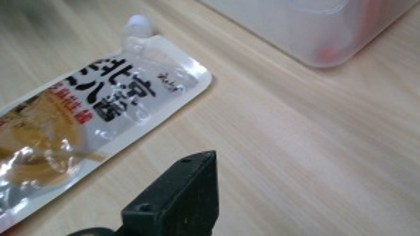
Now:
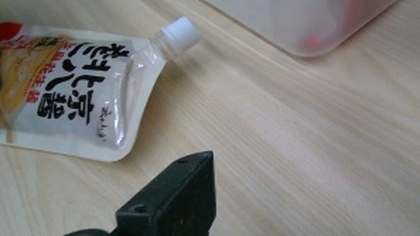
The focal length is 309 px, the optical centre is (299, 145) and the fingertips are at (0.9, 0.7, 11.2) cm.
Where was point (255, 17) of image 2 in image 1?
[271, 30]
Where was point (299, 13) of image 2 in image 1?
[315, 27]
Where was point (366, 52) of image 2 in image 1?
[381, 62]
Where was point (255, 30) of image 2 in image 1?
[270, 41]
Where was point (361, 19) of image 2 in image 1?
[375, 29]
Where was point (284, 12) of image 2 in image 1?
[301, 25]
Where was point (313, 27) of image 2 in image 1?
[328, 39]
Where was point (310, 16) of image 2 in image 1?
[326, 29]
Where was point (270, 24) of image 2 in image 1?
[286, 37]
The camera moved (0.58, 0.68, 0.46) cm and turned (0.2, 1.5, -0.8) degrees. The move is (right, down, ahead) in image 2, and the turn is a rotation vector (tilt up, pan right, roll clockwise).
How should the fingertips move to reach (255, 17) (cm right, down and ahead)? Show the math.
Same point in image 1: (271, 30)
Lens distortion: small, but the point shifts too little to triangulate reliably
Depth by eye ≈ 20.2 cm
Right of the camera = (x - centre x) · depth / focal length = (255 - 299) · 20.2 / 309 = -2.9 cm
Down from the camera = (y - centre y) · depth / focal length = (17 - 145) · 20.2 / 309 = -8.4 cm
From the fingertips = (right, down, depth) - fingertips = (-2.9, -8.4, 20.2) - (0.9, 0.7, 11.2) = (-3.8, -9.1, 9.0) cm
Between the fingers? no
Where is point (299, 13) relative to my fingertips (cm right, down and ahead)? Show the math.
Same point in image 1: (315, 27)
Lens distortion: small
With the camera's turn undone = (315, 27) rotated by (-0.2, -1.5, 0.8) degrees = (309, 29)
Parallax in y = 29 - 13 = 16 px
Pixels from centre = 29 - 145 = -116 px
Depth = (focal length · move down - pixels from centre · move ahead) / parallax = (309 · 0.68 - (-116) · 0.46) / 16 = (210.12 - (-53.36)) / 16 = 263.48 / 16 = 16.5 cm
Right of the camera = (x - centre x) · depth / focal length = (299 - 299) · 16.5 / 309 = 0.0 cm
Down from the camera = (y - centre y) · depth / focal length = (13 - 145) · 16.5 / 309 = -7.0 cm
From the fingertips = (right, down, depth) - fingertips = (0.0, -7.0, 16.5) - (0.9, 0.7, 11.2) = (-0.9, -7.7, 5.3) cm
Between the fingers? no
